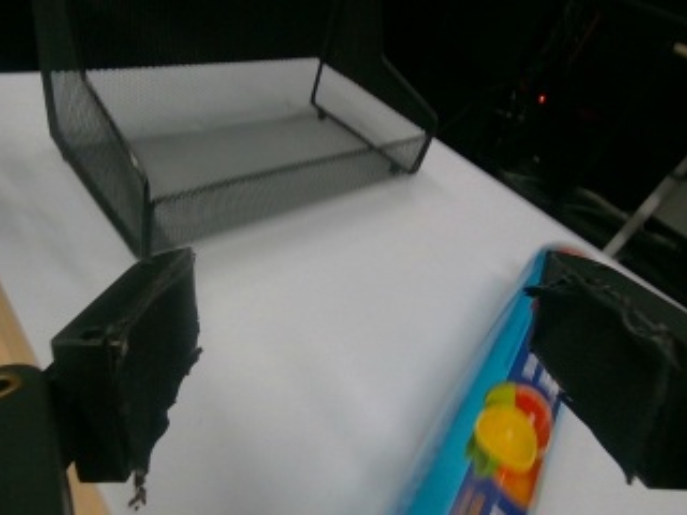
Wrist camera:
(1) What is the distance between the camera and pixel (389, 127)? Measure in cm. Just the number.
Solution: 50.0
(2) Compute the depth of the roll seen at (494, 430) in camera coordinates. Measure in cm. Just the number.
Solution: 23.1
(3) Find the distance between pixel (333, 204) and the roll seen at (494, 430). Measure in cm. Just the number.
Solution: 25.8
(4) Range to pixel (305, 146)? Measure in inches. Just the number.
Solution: 19.8
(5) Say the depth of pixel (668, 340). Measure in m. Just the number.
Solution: 0.068
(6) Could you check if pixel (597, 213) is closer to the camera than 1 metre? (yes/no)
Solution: no
